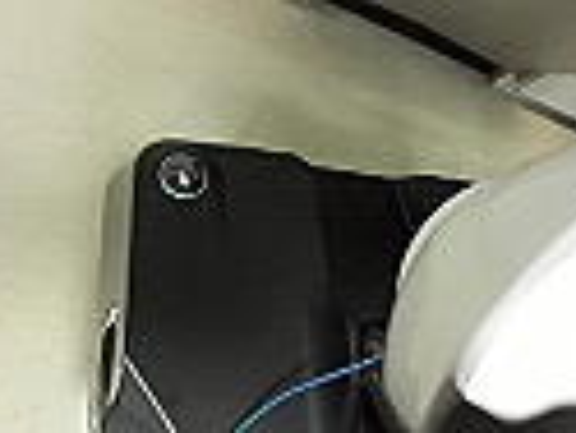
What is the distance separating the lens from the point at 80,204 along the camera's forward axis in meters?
0.724

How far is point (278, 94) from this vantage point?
3.074 feet

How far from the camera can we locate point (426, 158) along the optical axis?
42.20 inches

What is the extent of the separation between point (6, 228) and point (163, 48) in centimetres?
43.4

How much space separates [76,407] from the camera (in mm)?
646

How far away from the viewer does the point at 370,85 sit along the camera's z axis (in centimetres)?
106.1

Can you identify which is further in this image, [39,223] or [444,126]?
[444,126]

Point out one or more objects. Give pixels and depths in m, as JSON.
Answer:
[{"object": "pale floor", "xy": [20, 172], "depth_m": 0.711}]

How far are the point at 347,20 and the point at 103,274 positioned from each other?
891 millimetres

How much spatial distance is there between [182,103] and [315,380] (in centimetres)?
60.6

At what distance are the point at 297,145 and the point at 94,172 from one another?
39.9 centimetres

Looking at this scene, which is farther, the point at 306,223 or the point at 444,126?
the point at 444,126

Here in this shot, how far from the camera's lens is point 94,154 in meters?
0.754

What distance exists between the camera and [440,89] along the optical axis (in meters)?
1.168

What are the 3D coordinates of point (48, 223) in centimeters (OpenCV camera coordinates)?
(-37.8, 1.1, 70.3)

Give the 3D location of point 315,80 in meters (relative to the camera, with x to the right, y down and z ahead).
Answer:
(0.067, -0.323, 0.990)

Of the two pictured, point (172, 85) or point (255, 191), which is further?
point (172, 85)

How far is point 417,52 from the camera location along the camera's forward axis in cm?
116.4
